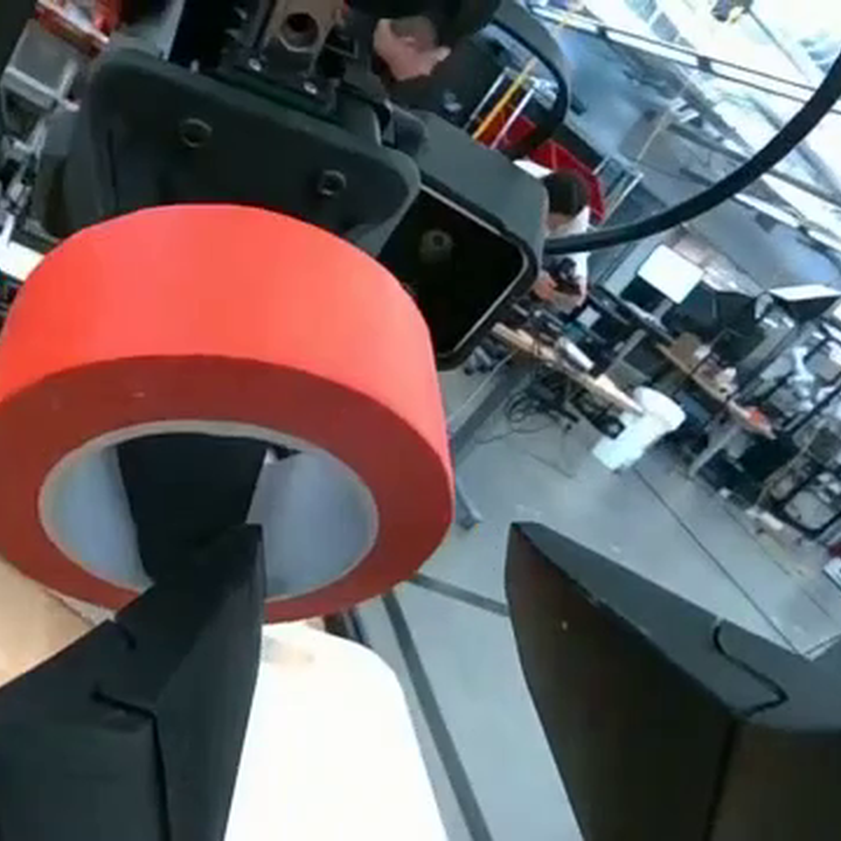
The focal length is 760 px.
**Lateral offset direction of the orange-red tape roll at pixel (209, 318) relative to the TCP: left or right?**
Left

